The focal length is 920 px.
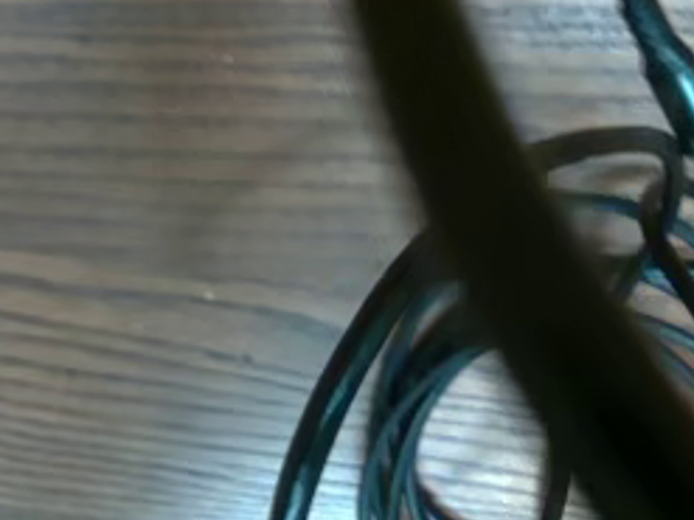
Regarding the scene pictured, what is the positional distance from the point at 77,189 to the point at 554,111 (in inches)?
4.61

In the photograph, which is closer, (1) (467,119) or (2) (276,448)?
(1) (467,119)

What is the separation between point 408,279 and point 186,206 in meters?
0.057

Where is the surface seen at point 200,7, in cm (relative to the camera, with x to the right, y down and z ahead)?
(-3.2, -5.7, 22.2)

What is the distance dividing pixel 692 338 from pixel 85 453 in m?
0.167

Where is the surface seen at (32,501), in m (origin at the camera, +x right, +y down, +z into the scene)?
(-0.084, 0.066, 0.260)

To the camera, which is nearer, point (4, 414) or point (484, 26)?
point (484, 26)

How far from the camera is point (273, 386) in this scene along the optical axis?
9.77 inches

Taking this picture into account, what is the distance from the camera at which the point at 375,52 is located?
223 mm

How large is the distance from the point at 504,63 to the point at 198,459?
0.434 feet

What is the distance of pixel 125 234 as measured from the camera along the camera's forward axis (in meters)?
0.237

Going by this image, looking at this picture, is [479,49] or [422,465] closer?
[479,49]

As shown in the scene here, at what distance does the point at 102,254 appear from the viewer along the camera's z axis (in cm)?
23.9

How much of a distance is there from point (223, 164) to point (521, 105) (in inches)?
2.91

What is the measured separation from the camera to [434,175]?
0.230 m

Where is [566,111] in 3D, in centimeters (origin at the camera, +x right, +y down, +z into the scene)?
(5.5, -3.7, 22.5)

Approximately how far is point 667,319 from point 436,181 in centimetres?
7.3

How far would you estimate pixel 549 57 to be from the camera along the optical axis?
221 millimetres

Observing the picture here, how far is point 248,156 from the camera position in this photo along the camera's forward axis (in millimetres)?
231

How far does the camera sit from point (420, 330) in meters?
0.241

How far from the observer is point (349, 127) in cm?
22.8
